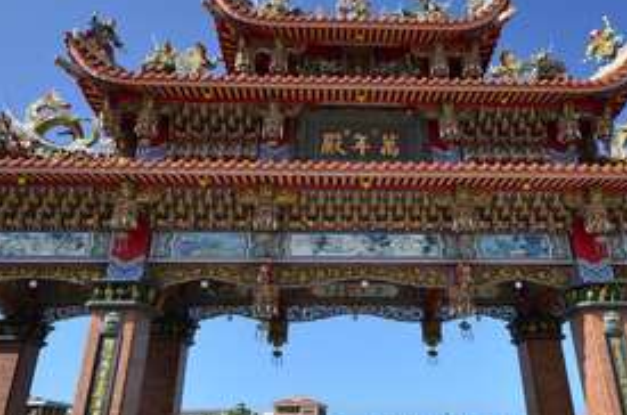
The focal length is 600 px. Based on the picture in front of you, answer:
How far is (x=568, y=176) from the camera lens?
1161 cm

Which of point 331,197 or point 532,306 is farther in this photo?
point 532,306

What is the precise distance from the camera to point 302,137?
1411cm

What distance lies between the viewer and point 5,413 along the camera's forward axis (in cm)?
1490

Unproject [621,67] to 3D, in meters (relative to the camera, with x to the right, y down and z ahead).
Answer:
(7.12, -3.25, 13.31)

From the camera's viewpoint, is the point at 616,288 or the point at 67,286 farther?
the point at 67,286

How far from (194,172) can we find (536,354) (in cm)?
970

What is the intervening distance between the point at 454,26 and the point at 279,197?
660cm

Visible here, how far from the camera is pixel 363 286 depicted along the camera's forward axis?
1416cm

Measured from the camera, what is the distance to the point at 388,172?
11.7 meters

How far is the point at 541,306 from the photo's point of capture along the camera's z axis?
15.1 metres

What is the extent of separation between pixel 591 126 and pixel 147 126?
10359 millimetres

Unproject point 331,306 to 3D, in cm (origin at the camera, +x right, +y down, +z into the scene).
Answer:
(54, 258, 1592)

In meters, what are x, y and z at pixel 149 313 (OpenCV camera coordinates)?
(-3.20, 2.07, 12.18)

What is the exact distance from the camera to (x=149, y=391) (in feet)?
50.2

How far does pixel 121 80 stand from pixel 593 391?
38.2ft

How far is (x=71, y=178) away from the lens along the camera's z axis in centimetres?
1199

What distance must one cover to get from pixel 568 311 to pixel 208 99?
9.05 meters

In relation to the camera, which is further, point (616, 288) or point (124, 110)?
point (124, 110)

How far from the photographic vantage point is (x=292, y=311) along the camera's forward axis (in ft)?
52.1

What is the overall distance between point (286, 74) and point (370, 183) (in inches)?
177
